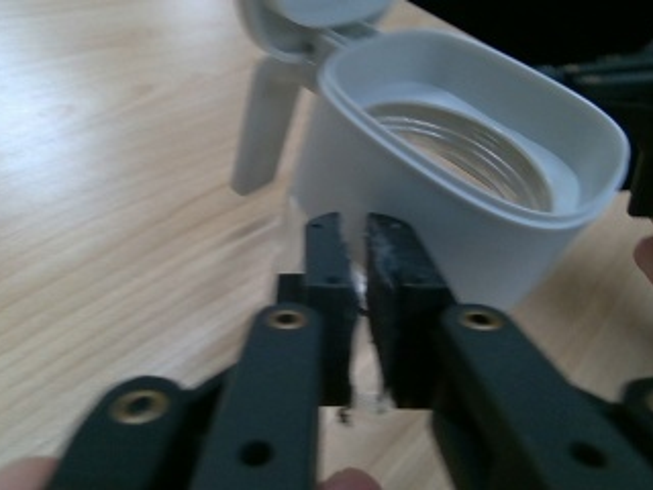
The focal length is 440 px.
Q: Which of pixel (45, 231) and pixel (207, 52) is at the front, depth-wise?
Options: pixel (45, 231) | pixel (207, 52)
A: pixel (45, 231)
Q: How far do you reckon pixel (323, 237) is from pixel (645, 341)?
Options: 8.1 inches | 14.1 inches
A: 8.1 inches
Q: For pixel (535, 397) and pixel (347, 148), whose distance to the camera is larger?
Options: pixel (535, 397) | pixel (347, 148)
A: pixel (347, 148)
Q: As seen in the photo, which lies farther from the camera: pixel (645, 341) or pixel (323, 237)?
Options: pixel (645, 341) | pixel (323, 237)
A: pixel (645, 341)
